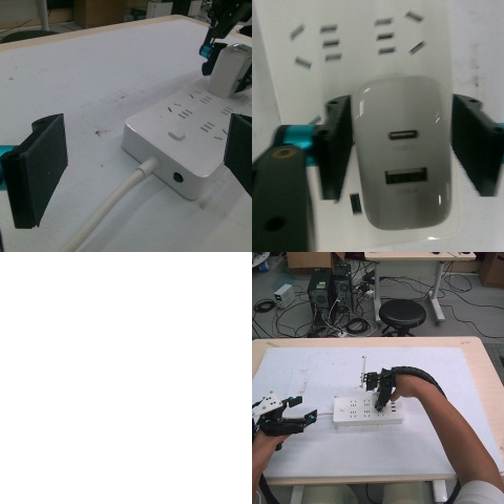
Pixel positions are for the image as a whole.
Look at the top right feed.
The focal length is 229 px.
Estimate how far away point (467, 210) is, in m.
0.160
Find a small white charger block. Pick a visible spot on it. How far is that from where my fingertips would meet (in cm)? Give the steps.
Where the fingertips would meet: at (400, 139), depth ≈ 11.2 cm
Small white charger block: at (402, 152), depth ≈ 8.5 cm
Forward = object depth − fingertip depth = 8.5 − 11.2 = -2.7 cm
Right of the fingertips ≈ -0.1 cm
Down from the fingertips ≈ 0.4 cm
Distance = √(forward² + right² + down²) = √((-2.7)² + (-0.1)² + 0.4²) = 2.7 cm
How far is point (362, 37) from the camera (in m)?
0.105
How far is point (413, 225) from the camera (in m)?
0.091
